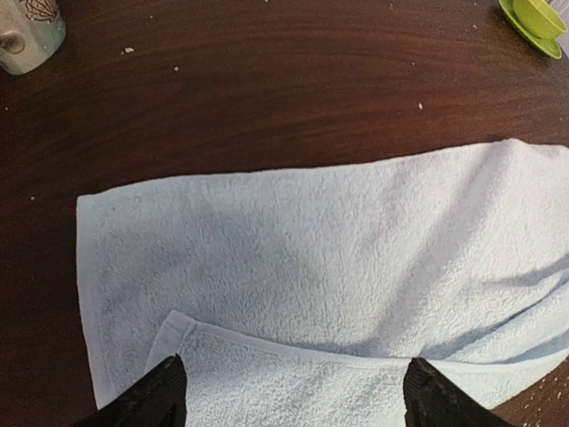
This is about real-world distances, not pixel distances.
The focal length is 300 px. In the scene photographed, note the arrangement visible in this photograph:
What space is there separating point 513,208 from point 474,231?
6.1cm

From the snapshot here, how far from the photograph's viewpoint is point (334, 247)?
0.177m

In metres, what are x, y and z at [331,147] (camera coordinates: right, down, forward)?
(0.027, -0.051, 0.198)

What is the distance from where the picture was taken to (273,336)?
0.159m

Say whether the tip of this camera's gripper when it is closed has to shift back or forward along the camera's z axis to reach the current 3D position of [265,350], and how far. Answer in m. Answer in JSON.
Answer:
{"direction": "forward", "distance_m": 0.060}

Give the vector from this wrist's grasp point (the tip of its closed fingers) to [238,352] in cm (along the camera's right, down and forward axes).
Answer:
(-3.0, 1.7, 5.6)

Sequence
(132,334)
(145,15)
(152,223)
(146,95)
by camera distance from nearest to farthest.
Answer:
(132,334) → (152,223) → (146,95) → (145,15)

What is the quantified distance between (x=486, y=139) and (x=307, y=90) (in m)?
0.171

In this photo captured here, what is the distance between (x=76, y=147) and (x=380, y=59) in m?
0.257

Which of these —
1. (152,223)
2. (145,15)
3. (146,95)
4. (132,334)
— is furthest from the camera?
(145,15)

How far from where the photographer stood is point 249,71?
206mm

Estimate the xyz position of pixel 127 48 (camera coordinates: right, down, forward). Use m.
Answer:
(-0.140, -0.147, 0.198)

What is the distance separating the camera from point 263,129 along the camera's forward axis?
19.3 cm

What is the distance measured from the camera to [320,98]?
208mm

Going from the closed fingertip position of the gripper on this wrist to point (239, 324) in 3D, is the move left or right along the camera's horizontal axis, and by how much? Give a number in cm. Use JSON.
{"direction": "left", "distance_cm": 3.0}

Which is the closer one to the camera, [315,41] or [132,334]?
[132,334]

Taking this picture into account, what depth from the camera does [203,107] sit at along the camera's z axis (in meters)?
0.192

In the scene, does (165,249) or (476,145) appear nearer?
(165,249)

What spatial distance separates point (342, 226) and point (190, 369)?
4.78 inches

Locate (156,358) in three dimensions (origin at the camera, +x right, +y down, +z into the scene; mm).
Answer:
(-73, 73, 138)

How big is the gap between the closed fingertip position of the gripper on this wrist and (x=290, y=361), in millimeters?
64

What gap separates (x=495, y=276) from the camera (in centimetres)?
18.6

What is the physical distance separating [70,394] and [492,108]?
0.422 m

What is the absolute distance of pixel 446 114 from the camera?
227mm

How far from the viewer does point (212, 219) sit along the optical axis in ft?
0.564

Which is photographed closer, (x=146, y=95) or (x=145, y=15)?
(x=146, y=95)

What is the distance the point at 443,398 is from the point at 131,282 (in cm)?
16.1
